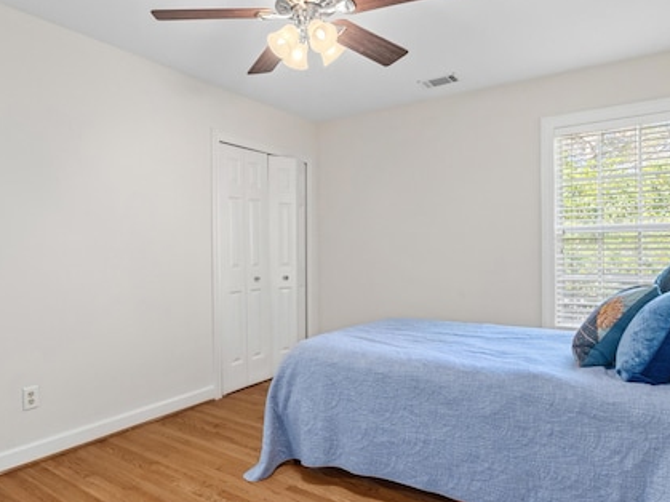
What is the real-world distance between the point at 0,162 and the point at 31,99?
402 mm

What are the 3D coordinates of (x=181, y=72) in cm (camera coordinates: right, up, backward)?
(-112, 129, -337)

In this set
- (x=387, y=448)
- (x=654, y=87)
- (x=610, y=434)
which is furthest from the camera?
(x=654, y=87)

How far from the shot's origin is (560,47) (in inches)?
124

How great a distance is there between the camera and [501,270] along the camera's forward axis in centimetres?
382

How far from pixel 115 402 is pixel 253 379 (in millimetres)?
1348

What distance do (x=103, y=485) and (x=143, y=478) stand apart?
188 mm

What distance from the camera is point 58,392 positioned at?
8.61ft

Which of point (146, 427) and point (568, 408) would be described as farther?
point (146, 427)

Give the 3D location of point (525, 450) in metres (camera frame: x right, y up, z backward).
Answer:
(0.73, -0.77, -1.89)

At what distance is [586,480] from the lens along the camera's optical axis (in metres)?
1.79

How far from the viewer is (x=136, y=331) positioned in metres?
3.07

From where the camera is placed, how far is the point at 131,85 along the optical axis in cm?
304

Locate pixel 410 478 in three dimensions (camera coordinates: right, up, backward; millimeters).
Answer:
(327, -1015, -2137)

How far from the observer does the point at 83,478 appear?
2.32m

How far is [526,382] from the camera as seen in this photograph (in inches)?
76.6

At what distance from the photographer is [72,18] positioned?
255 cm

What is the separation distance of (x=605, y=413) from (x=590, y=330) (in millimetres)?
468

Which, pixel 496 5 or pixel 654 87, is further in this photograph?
pixel 654 87

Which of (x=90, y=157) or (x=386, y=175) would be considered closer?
(x=90, y=157)

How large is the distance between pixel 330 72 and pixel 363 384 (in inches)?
90.7

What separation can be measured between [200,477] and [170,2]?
8.06 ft

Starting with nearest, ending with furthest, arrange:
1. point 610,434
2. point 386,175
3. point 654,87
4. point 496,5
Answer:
1. point 610,434
2. point 496,5
3. point 654,87
4. point 386,175
